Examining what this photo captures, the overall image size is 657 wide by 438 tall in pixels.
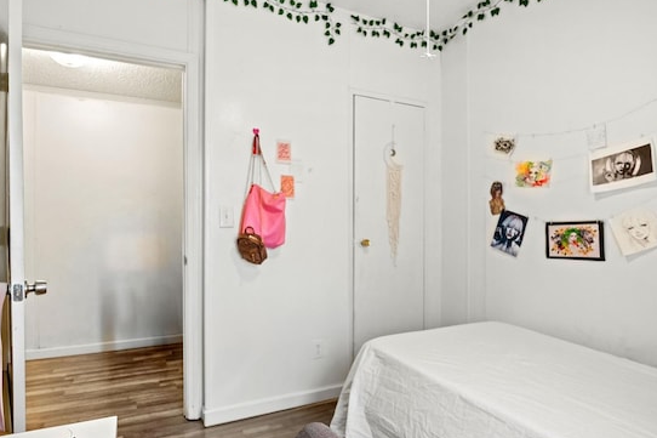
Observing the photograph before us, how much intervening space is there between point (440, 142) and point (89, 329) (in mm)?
3426

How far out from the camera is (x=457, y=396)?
4.68 feet

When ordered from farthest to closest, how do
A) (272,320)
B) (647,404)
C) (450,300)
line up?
(450,300)
(272,320)
(647,404)

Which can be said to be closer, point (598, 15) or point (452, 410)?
point (452, 410)

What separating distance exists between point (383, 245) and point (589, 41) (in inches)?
64.1

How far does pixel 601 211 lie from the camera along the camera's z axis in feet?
6.76

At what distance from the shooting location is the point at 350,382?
1.96 m

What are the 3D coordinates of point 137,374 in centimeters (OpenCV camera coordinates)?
(-148, 121, 305)

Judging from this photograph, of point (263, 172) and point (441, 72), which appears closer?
point (263, 172)

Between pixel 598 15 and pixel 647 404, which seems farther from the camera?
pixel 598 15

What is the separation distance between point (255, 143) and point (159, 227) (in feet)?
6.44

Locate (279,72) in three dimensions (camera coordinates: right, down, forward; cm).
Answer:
(-31, -92, 252)

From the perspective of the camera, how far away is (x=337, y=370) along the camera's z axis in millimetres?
2700

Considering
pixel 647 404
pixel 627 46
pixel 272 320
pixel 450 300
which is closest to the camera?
pixel 647 404

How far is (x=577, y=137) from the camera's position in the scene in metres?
2.18

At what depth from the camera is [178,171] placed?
398 centimetres

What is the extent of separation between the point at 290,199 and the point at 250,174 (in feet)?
0.98

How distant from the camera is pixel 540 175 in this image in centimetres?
236

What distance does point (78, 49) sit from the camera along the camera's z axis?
2065 mm

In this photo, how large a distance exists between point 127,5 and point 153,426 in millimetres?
2362

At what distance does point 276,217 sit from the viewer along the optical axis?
2448 mm

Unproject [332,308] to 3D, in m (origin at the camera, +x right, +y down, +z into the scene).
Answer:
(0.03, 0.60, 2.69)

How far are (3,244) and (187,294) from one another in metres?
0.93
